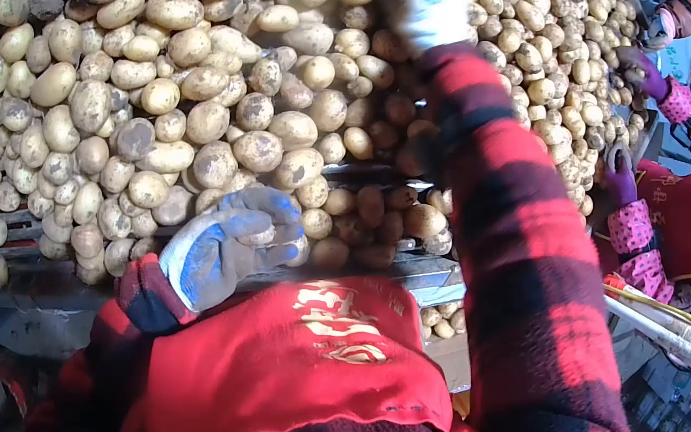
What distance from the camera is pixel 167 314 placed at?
256 mm

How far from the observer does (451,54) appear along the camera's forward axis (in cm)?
30.3

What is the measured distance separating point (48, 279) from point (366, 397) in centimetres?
53.0

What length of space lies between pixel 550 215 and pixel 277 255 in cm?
25.4

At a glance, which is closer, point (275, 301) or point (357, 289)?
point (275, 301)

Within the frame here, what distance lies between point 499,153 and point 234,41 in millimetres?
313

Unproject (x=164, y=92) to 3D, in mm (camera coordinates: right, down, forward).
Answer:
(-184, -133, 289)

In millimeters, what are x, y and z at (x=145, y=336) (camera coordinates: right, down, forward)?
(-178, 108, 244)

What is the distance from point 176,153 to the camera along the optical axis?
1.107ft

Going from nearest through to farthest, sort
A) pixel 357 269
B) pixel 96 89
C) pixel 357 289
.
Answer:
1. pixel 96 89
2. pixel 357 289
3. pixel 357 269

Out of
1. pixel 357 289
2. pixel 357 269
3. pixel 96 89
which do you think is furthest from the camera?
pixel 357 269

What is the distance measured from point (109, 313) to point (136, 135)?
7.22 inches

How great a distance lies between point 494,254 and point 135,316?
30.8 cm

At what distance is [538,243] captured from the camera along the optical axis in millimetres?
202

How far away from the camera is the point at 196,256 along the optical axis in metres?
0.267

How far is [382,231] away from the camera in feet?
1.495

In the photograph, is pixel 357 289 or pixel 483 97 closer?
pixel 483 97

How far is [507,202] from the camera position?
9.25 inches

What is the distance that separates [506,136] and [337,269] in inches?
11.32

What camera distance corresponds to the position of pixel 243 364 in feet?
0.643

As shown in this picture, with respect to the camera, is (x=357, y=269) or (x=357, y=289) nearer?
(x=357, y=289)

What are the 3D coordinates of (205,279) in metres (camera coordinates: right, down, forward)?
(-0.132, 0.060, 0.290)

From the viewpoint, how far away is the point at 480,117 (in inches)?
11.06
